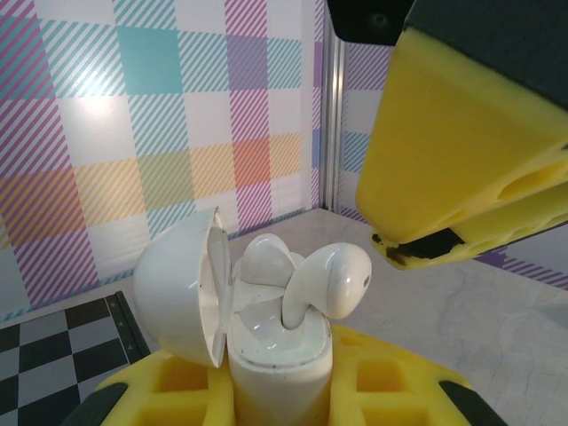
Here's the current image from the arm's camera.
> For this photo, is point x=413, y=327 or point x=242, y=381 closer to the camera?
point x=242, y=381
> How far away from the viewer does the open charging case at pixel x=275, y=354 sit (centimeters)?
6.0
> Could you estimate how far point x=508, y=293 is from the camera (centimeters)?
46.6
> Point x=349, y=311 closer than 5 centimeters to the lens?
No
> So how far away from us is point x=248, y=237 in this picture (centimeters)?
64.7
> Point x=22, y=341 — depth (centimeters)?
32.9
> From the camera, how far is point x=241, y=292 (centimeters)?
7.7
